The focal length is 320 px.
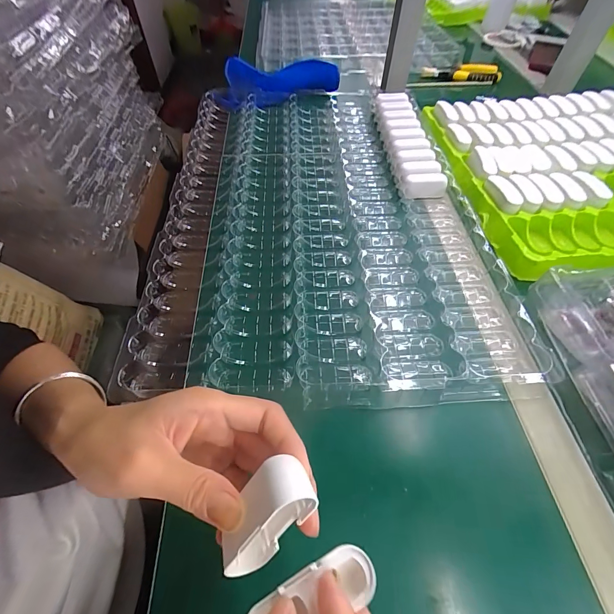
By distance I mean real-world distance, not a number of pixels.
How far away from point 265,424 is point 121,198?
902mm

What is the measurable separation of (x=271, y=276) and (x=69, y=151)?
58.7cm

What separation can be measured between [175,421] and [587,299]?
40.4cm

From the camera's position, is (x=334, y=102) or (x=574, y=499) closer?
(x=574, y=499)

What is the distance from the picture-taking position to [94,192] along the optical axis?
76.4 cm

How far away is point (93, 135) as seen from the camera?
74.4cm

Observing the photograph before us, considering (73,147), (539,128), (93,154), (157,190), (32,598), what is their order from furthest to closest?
1. (157,190)
2. (93,154)
3. (73,147)
4. (539,128)
5. (32,598)

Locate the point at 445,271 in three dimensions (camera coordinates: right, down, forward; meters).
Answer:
(0.162, -0.041, 0.376)

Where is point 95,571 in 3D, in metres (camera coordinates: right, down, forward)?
(-0.182, 0.228, 0.275)

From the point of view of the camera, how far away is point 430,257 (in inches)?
15.28

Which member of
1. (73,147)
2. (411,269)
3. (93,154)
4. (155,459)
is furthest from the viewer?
(93,154)

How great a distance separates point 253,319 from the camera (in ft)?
1.11

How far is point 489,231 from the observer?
413 mm

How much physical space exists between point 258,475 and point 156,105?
1.40 meters

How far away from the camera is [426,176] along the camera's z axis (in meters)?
0.45

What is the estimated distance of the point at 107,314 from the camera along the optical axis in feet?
3.19

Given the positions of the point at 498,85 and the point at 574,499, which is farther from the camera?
the point at 498,85

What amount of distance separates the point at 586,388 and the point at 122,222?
3.181 ft

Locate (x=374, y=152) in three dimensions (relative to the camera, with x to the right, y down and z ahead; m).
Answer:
(0.110, -0.252, 0.520)

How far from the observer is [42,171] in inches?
24.75

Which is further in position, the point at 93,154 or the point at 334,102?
the point at 93,154

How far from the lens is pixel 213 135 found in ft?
1.79

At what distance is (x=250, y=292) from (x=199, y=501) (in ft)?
0.75
